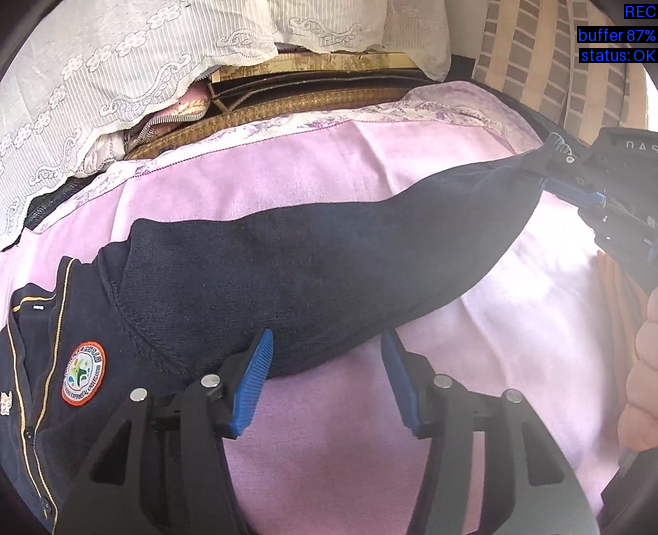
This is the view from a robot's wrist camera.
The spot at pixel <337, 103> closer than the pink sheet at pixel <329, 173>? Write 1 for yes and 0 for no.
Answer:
0
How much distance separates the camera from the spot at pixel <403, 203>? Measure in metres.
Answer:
0.167
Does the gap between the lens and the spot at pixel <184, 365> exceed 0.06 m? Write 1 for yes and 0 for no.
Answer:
1
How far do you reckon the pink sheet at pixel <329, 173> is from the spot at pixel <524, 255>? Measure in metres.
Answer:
0.179
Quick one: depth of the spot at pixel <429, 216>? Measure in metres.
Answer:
0.150
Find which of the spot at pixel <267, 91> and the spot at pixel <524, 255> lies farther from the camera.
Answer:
spot at pixel <267, 91>
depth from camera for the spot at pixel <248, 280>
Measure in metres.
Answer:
0.143
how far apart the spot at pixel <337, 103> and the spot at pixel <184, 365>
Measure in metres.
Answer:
0.476
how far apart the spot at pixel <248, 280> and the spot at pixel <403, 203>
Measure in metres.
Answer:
0.114
